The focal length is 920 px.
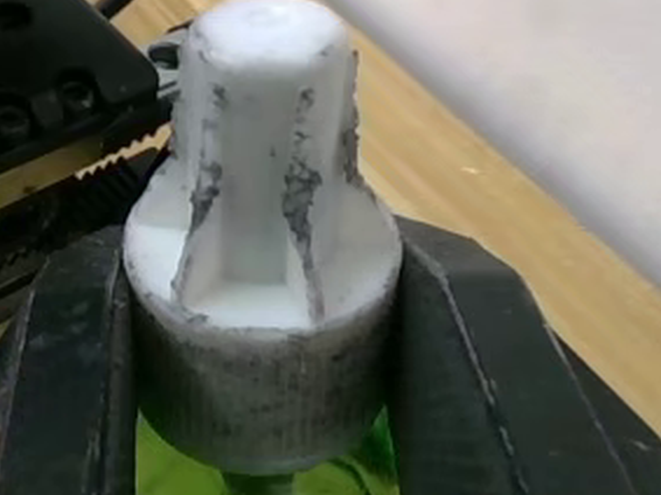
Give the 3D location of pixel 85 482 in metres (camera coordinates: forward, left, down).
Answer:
(0.061, 0.017, 0.016)

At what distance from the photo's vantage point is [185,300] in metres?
0.078

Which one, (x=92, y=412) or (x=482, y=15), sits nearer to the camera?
(x=92, y=412)

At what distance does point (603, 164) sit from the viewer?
0.348m

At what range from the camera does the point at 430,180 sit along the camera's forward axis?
0.376 metres

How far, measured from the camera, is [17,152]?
0.371 feet

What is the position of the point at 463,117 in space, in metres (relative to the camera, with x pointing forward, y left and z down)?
(0.405, -0.057, -0.057)

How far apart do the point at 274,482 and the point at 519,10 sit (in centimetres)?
28.2

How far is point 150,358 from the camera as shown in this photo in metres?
0.083

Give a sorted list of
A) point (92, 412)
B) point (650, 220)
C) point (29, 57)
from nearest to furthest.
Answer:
1. point (92, 412)
2. point (29, 57)
3. point (650, 220)

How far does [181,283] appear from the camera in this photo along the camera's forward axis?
0.079m

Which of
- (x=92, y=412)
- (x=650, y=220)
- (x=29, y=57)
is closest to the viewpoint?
(x=92, y=412)

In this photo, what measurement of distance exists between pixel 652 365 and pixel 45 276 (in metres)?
0.279

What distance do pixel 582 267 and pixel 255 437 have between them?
0.919 feet

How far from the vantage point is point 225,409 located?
0.084 metres

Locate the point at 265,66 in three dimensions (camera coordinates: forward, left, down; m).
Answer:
(0.072, 0.005, -0.014)

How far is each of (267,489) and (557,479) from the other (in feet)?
0.121

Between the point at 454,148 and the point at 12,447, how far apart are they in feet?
1.106

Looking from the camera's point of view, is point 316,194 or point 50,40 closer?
point 316,194

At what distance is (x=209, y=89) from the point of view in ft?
0.242

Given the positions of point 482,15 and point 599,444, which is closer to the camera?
point 599,444

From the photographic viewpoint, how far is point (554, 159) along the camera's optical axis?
1.214ft
